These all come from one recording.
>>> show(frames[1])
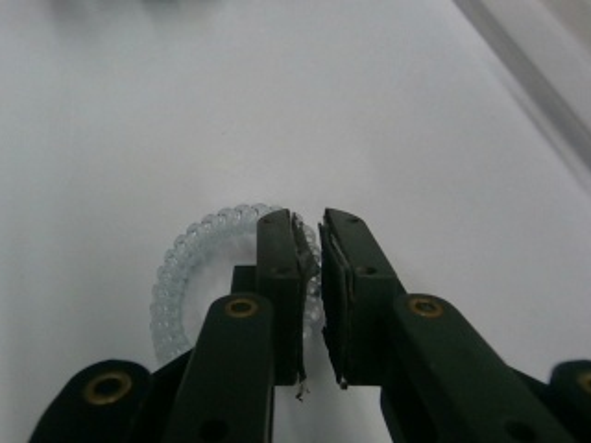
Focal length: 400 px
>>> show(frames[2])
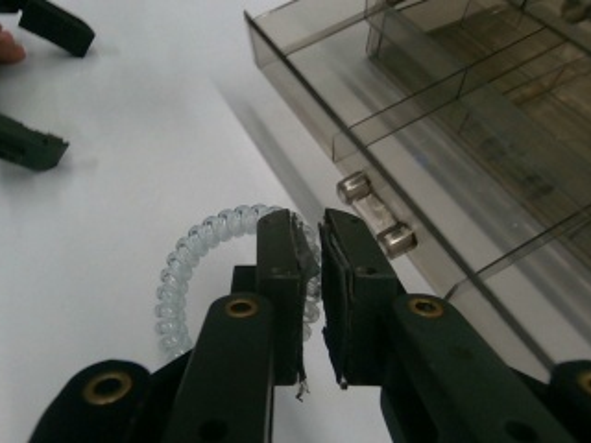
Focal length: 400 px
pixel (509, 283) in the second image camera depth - 0.178 meters
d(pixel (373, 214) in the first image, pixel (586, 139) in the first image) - 0.086 meters
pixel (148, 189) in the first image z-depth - 0.141 meters
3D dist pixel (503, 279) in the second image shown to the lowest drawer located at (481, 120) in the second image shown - 0.076 meters
